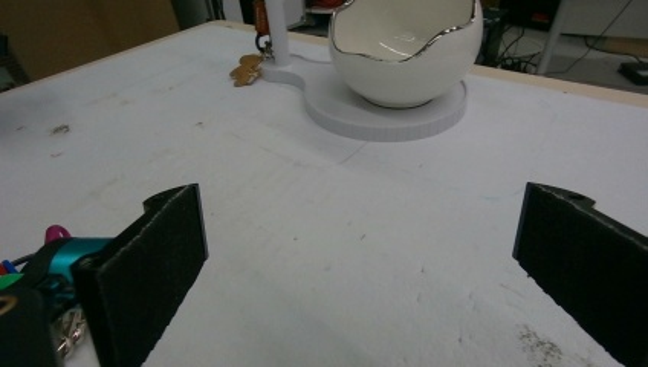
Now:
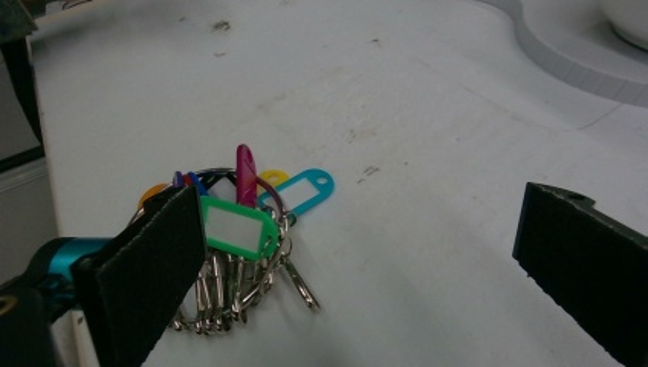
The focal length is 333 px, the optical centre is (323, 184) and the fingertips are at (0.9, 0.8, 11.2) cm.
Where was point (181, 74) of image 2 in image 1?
[13, 178]
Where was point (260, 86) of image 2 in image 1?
[93, 176]
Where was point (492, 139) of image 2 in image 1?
[279, 183]
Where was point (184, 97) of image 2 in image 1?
[14, 198]
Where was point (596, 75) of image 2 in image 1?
[347, 125]
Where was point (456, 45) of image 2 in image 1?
[261, 118]
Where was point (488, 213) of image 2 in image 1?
[268, 236]
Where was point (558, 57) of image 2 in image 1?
[324, 116]
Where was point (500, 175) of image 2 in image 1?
[281, 207]
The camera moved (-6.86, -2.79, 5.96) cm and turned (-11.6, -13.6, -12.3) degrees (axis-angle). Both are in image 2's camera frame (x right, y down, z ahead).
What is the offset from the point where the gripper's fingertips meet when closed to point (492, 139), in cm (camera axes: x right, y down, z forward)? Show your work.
In image 1: (279, 183)
Lens distortion: small
Corrected for the turn = (279, 183) rotated by (11.6, 13.6, 12.3) degrees = (367, 114)
Disparity in x = 367 - 492 = -125 px
Pixels from centre = 367 - 323 = 44 px
Depth = (focal length * move right - pixels from centre * move ahead) / disparity = (333 * (-6.86) - 44 * 5.96) / (-125) = (-2284.38 - 262.24) / (-125) = -2546.62 / (-125) = 20.4 cm
Right of the camera = (x - centre x) * depth / focal length = (492 - 323) * 20.4 / 333 = 10.4 cm
Down from the camera = (y - centre y) * depth / focal length = (139 - 184) * 20.4 / 333 = -2.8 cm
From the fingertips = (right, down, depth) - fingertips = (10.4, -2.8, 20.4) - (0.9, 0.8, 11.2) = (9.5, -3.6, 9.2) cm
Between the fingers? no
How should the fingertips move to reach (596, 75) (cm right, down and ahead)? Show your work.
In image 1: (347, 125)
Lens distortion: small
Corrected for the turn = (347, 125) rotated by (11.6, 13.6, 12.3) degrees = (455, 63)
Disparity in x = 455 - 596 = -141 px
Pixels from centre = 455 - 323 = 132 px
Depth = (focal length * move right - pixels from centre * move ahead) / disparity = (333 * (-6.86) - 132 * 5.96) / (-141) = (-2284.38 - 786.72) / (-141) = -3071.1 / (-141) = 21.8 cm
Right of the camera ≈ 18.1 cm
Down from the camera ≈ -7.2 cm
From the fingertips = (right, down, depth) - fingertips = (18.1, -7.2, 21.8) - (0.9, 0.8, 11.2) = (17.2, -8.0, 10.6) cm
Between the fingers? no
